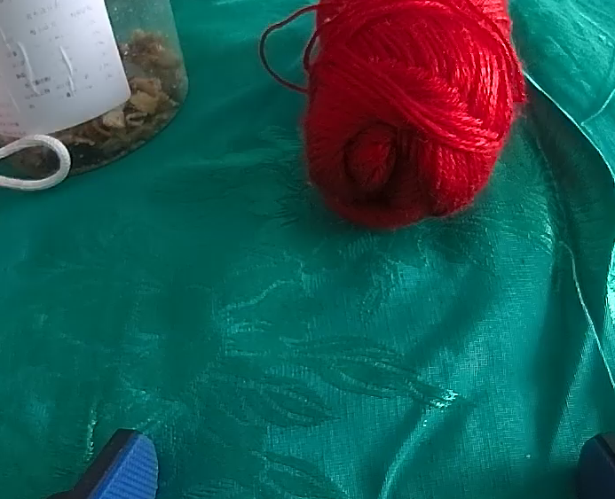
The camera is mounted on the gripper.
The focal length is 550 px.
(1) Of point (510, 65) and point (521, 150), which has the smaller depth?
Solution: Point (510, 65).
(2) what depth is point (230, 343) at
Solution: 13.4cm.
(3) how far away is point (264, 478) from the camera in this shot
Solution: 11.0cm.
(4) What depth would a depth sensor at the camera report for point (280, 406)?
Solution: 12.1cm.
